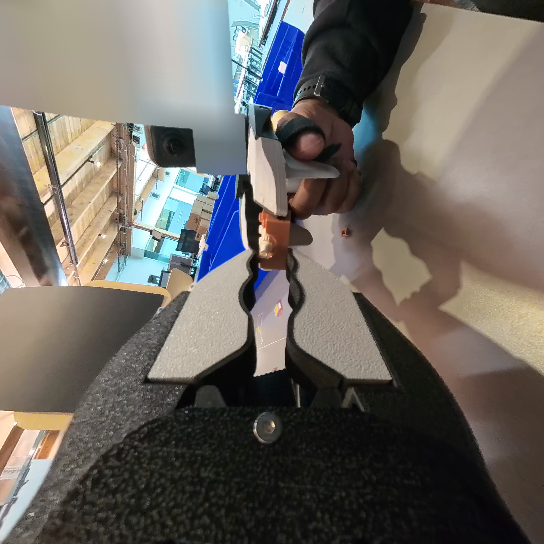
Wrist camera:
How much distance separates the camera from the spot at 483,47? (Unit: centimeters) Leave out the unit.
16.2

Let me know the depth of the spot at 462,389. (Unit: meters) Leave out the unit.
0.121

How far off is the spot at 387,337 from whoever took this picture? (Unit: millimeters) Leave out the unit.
74

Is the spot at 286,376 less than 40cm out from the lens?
Yep.

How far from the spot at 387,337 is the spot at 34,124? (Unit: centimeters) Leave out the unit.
520.3

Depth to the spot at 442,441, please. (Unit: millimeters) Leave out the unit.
51

